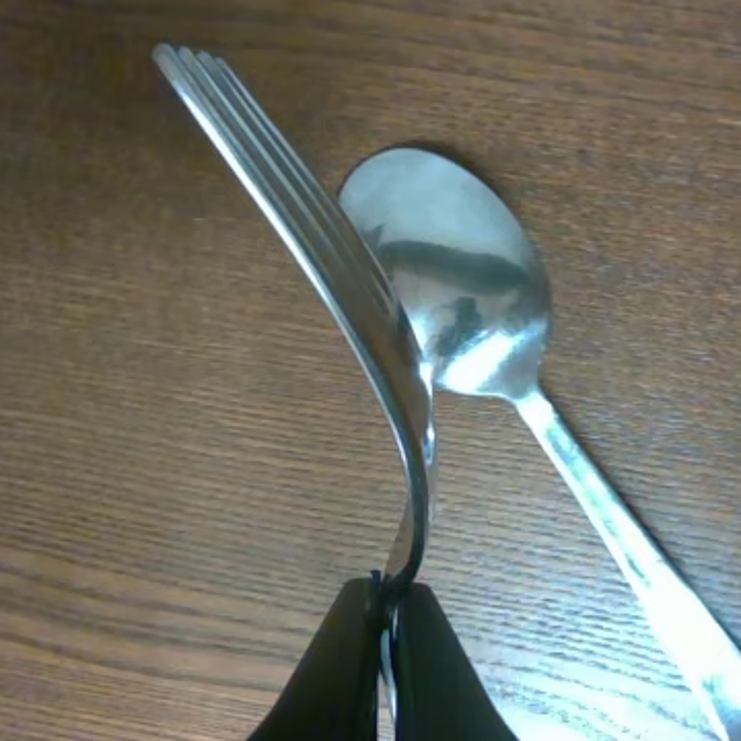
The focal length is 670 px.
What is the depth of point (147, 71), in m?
0.168
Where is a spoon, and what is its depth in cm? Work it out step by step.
Pixel: (437, 225)
Edges: (395, 149), (669, 654)
Span in pixels = sqrt((669 - 395)**2 + (654 - 149)**2) = 575 px
True span ~ 15.4 cm
Distance from the camera = focal length * true span / span in pixels = 670 * 15.4 / 575 = 17.9 cm
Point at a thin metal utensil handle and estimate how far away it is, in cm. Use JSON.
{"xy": [729, 688], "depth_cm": 18.1}
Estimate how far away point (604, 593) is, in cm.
18.1
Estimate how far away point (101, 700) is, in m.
0.193
